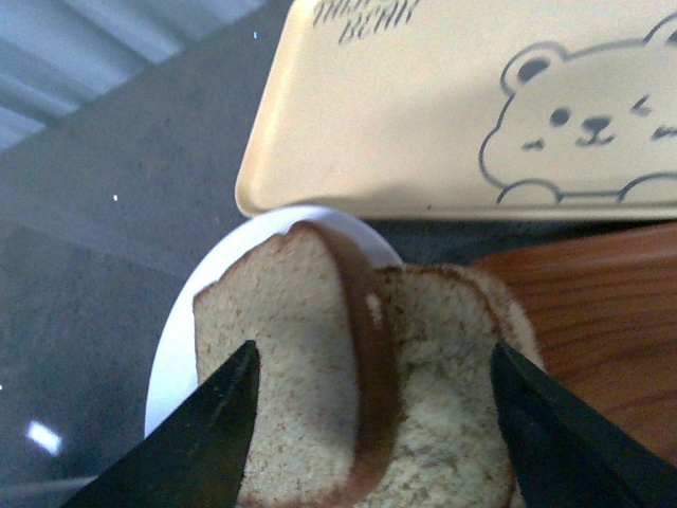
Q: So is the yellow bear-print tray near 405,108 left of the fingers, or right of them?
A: Right, I think.
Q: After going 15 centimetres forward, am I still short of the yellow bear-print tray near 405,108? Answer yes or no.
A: yes
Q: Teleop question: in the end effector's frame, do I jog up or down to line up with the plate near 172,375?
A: Move down.
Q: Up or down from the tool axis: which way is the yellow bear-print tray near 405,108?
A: The gripper should go up.
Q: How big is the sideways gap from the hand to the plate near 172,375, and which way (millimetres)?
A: About 118 millimetres to the left, I think.
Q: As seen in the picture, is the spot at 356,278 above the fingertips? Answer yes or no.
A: Yes.
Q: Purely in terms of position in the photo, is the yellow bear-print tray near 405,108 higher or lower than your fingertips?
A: The yellow bear-print tray near 405,108 is higher in the photo.
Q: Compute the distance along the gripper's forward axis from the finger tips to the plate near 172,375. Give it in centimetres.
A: The plate near 172,375: 12.5 centimetres.
